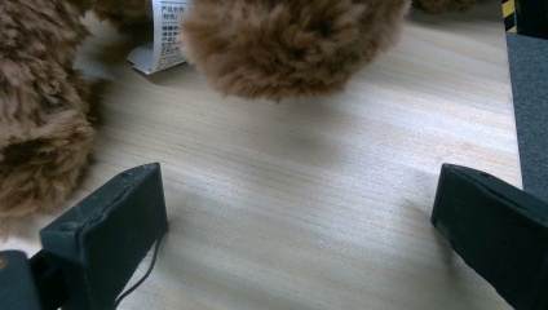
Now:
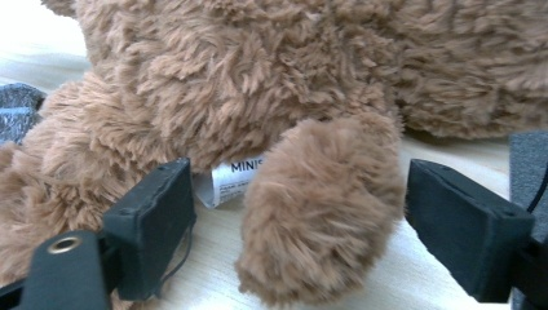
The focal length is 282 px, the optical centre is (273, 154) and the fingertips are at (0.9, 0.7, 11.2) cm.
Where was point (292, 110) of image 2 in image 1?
out of view
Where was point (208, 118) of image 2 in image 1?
out of view
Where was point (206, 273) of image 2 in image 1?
[148, 157]
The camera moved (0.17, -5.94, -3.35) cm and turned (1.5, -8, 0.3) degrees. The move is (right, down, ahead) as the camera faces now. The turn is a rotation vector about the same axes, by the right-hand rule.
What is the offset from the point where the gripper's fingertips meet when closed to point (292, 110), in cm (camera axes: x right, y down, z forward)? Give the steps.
Same point in image 1: out of view, so can't triangulate
Estimated depth: about 12.5 cm
Right of the camera = (x - centre x) * depth / focal length = (292 - 273) * 12.5 / 282 = 0.8 cm
Down from the camera = (y - centre y) * depth / focal length = (110 - 154) * 12.5 / 282 = -2.0 cm
Offset = (right, down, depth) - fingertips = (0.8, -2.0, 12.5) - (0.9, 0.7, 11.2) = (-0.1, -2.7, 1.3) cm
Would closing now pinch that exact spot? no
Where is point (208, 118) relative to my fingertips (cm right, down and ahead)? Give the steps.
Same point in image 1: out of view, so can't triangulate
Estimated depth: about 12.0 cm
Right of the camera = (x - centre x) * depth / focal length = (208 - 273) * 12.0 / 282 = -2.8 cm
Down from the camera = (y - centre y) * depth / focal length = (118 - 154) * 12.0 / 282 = -1.5 cm
Offset = (right, down, depth) - fingertips = (-2.8, -1.5, 12.0) - (0.9, 0.7, 11.2) = (-3.7, -2.2, 0.8) cm
Would closing now pinch that exact spot? no
